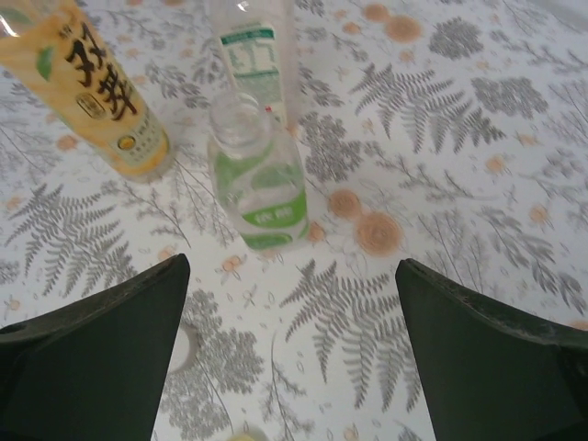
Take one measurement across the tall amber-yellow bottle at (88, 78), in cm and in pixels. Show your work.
Actual size ≈ 5.8 cm
Edge pixels: (56, 113), (111, 54)
Apparent size = √((111 − 56)² + (113 − 54)²) = 81 px
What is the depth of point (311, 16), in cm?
43.0
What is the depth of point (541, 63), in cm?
37.6
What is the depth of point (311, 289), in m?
0.306
